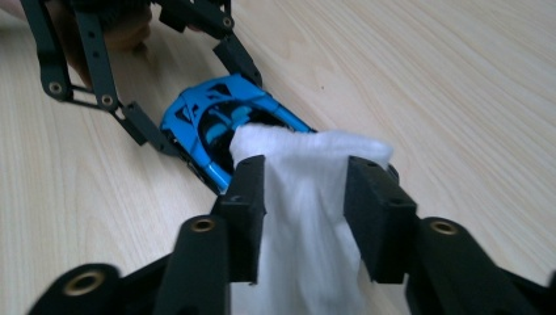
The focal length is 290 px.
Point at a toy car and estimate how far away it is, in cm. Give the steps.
Location: (223, 104)
Edge pixels: (183, 155), (269, 95)
Span in pixels = sqrt((269 - 183)^2 + (155 - 95)^2) = 105 px
True span ≈ 6.3 cm
Distance from the camera = focal length * true span / span in pixels = 290 * 6.3 / 105 = 17.4 cm
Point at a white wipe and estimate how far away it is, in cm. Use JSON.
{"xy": [310, 261], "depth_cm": 11.7}
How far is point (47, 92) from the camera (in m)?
0.140
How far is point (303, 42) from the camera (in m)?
0.235
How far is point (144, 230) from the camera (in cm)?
16.2
